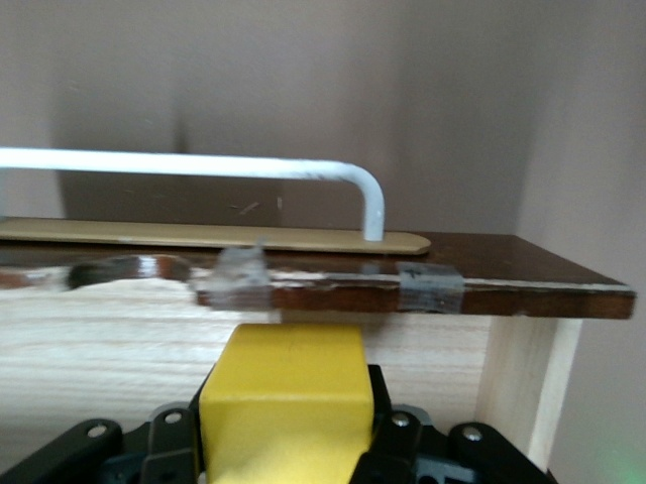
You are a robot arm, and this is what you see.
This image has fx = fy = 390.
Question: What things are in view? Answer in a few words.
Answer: Yellow block, black gripper, dark board, white bar, tape, pale wood, wall

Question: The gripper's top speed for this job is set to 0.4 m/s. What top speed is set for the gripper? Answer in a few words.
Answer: 0.4 m/s

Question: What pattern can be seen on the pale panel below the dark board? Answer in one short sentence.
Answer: It has a light wood grain with streaks running mostly sideways.

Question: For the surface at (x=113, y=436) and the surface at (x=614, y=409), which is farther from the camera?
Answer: the surface at (x=614, y=409)

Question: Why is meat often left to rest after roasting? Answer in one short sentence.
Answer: Resting helps the meat keep more of its juices when it is cut.

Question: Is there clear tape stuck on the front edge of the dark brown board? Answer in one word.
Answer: Yes

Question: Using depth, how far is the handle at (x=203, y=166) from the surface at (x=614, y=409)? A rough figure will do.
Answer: 426 mm

